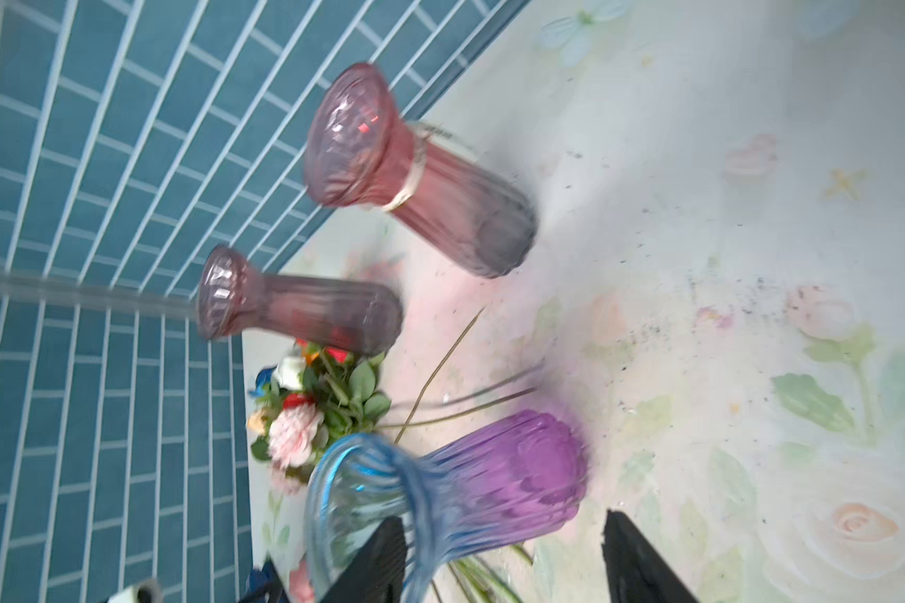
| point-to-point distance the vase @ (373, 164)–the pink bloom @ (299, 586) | 26.1 inches |
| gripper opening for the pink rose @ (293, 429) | 2.2 inches |
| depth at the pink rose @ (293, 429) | 17.9 inches |
